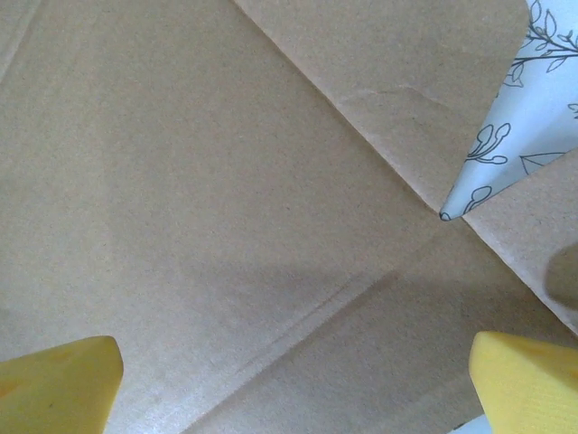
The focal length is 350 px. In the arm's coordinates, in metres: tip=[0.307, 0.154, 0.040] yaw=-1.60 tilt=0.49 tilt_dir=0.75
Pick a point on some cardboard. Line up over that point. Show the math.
Cardboard: at (200, 214)
Going straight down, the gripper lands at: (323, 315)
Error right in the picture ≈ -0.046 m
Error up in the picture ≈ 0.033 m
Picture right, in the arm's axes = (cos(yaw), sin(yaw)) = (cos(-1.60), sin(-1.60)) = (-0.029, -1.000)
Picture up, in the arm's axes = (-sin(yaw), cos(yaw)) = (1.000, -0.029)
Move = error right × picture right + error up × picture up = -0.046 × (-0.029, -1.000) + 0.033 × (1.000, -0.029) = (0.034, 0.045) m
Goal = tip + move = (0.307, 0.154) + (0.034, 0.045) = (0.341, 0.199) m
Distance to move = √(0.034² + 0.045²) = 0.056 m
Lined up to begin with (within 0.02 m)? 0.056 ≥ 0.02, so no
